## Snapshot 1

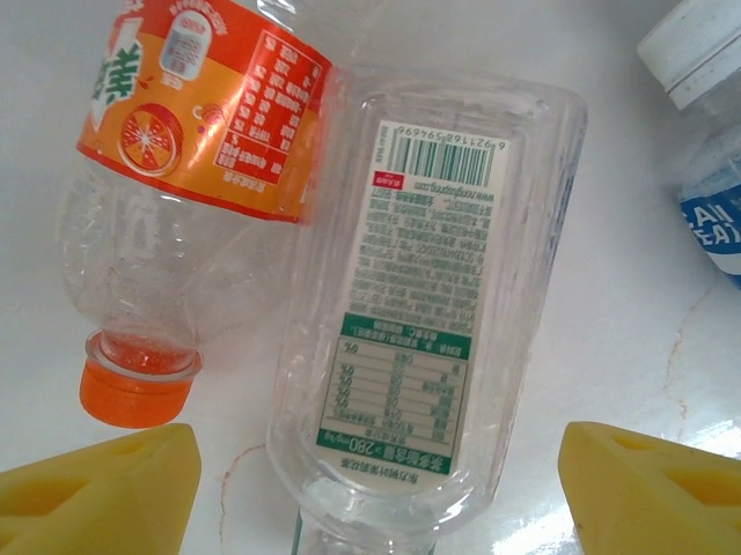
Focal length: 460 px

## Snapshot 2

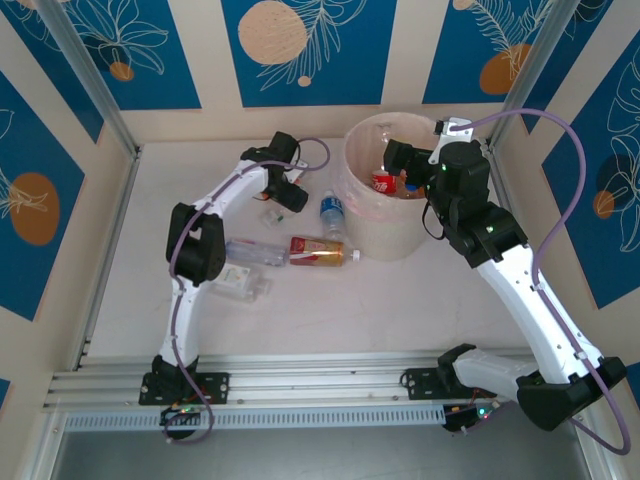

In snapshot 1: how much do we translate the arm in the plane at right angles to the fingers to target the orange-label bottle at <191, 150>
Left 0.039 meters; up 0.055 meters.

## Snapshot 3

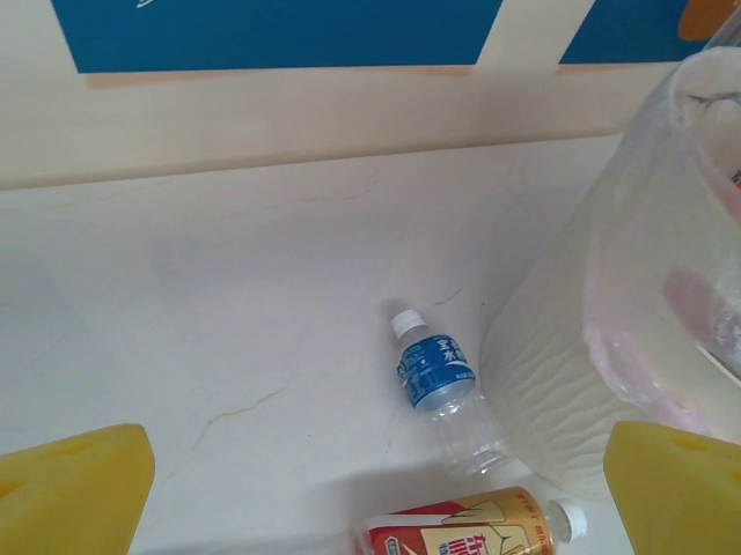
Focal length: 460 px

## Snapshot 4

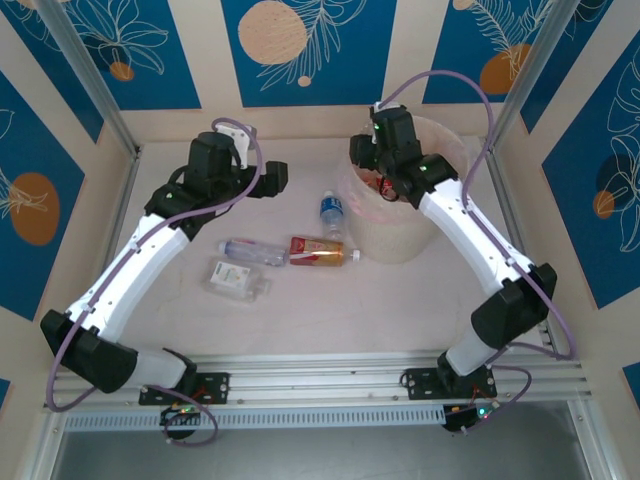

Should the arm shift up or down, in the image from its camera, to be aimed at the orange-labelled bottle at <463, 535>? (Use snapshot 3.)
Down.

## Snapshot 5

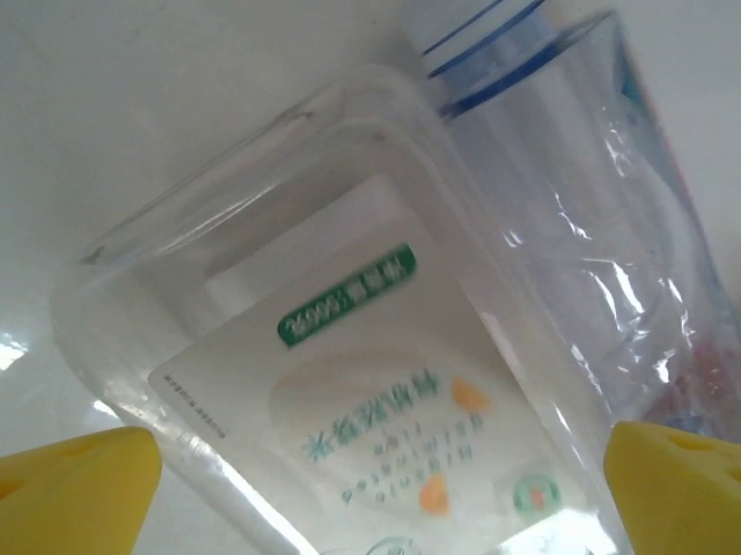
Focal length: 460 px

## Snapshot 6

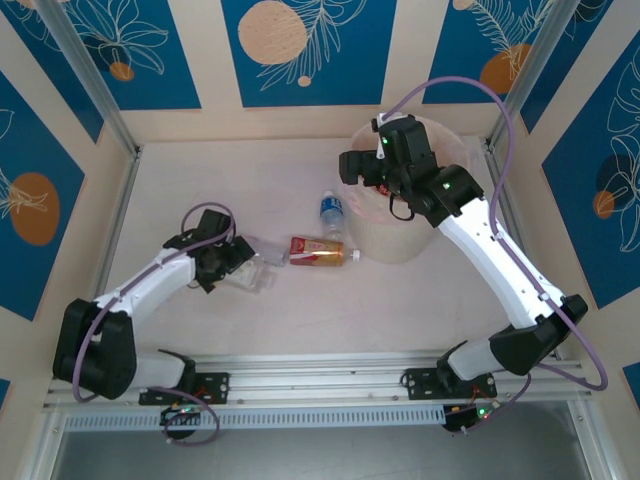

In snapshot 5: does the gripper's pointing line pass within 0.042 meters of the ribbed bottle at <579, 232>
No.

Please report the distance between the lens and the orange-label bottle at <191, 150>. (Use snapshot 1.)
0.095 meters.

